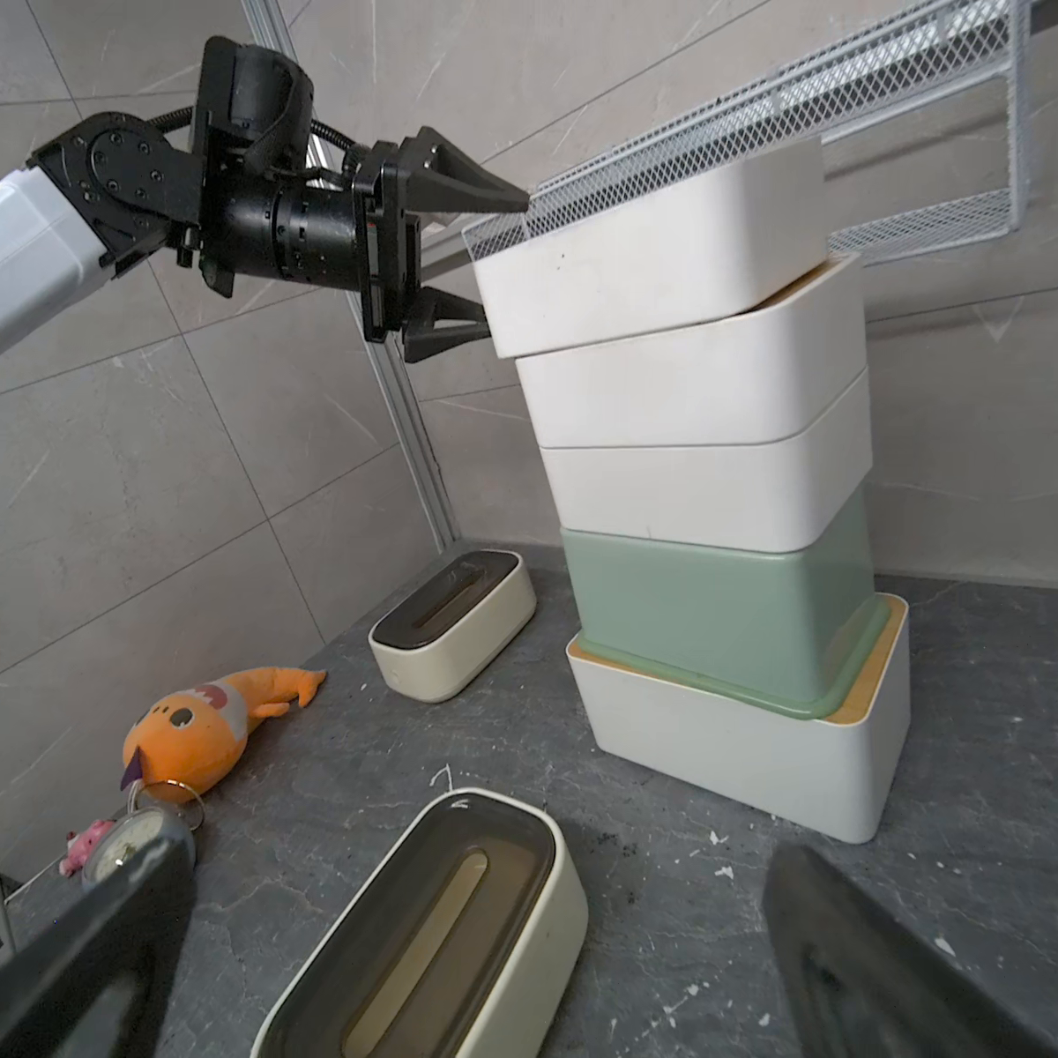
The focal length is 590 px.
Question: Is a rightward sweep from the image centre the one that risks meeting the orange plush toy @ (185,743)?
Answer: No

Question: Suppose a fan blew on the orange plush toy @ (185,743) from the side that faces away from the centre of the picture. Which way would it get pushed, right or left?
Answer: Right

